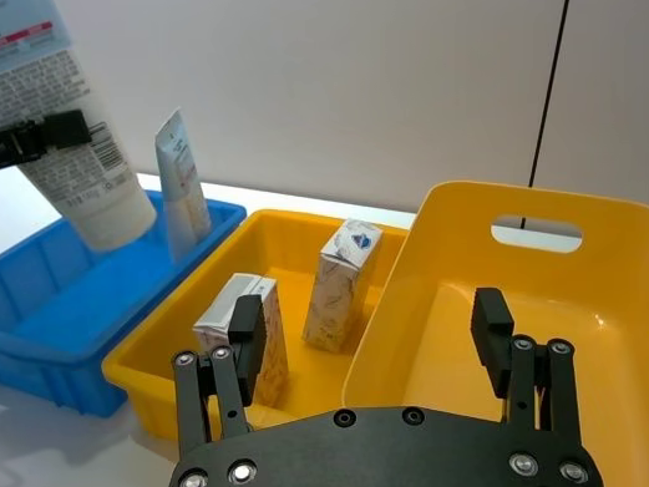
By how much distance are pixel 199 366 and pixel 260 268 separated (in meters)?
0.370

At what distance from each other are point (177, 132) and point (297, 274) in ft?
0.607

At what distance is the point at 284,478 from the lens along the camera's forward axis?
0.106m

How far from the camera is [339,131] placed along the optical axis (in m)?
0.603

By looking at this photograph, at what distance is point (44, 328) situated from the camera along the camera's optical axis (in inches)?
18.68

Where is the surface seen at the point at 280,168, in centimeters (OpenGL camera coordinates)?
(-5.9, 10.2, -67.2)

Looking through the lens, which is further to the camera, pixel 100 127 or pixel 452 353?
pixel 452 353

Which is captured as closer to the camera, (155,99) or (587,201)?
(587,201)

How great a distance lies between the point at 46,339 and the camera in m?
0.462

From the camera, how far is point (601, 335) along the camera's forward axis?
0.421 meters

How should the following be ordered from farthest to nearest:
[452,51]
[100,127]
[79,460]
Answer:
[452,51] → [79,460] → [100,127]

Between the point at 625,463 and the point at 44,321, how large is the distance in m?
0.508

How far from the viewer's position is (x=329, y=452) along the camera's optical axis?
111 millimetres

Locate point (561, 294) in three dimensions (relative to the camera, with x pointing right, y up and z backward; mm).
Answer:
(225, -48, -452)

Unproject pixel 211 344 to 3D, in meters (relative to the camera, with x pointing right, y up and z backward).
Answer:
(-0.073, -0.065, -0.319)

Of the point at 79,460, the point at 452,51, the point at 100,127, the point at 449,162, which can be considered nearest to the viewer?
the point at 100,127

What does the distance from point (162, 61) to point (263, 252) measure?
30.8 cm

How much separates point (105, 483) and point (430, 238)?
0.315 meters

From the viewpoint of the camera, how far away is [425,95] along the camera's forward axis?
21.06 inches

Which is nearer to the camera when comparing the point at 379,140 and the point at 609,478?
the point at 609,478

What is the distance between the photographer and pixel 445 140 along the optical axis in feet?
1.824

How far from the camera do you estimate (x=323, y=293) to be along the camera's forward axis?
39.1 centimetres

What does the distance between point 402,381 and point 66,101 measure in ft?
0.975
